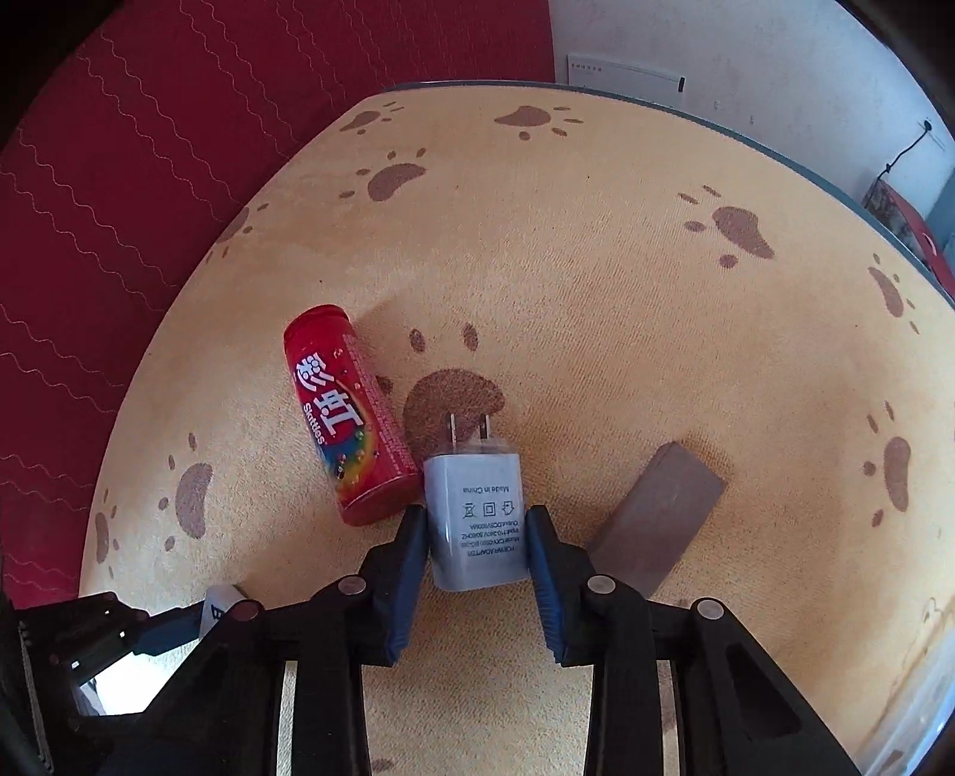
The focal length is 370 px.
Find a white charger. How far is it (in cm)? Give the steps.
Position in the image: (472, 486)
Edges: (427, 505), (522, 497)
Size in pixels = sqrt((522 - 427)^2 + (505 - 497)^2) = 95 px
Physical size ≈ 3.0 cm
Distance from the camera = focal length * physical size / size in pixels = 370 * 3.0 / 95 = 11.7 cm
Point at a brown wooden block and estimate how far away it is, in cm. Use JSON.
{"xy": [658, 518], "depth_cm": 10.9}
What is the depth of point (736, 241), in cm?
14.7
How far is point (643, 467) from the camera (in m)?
0.127
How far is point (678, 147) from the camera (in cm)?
17.6
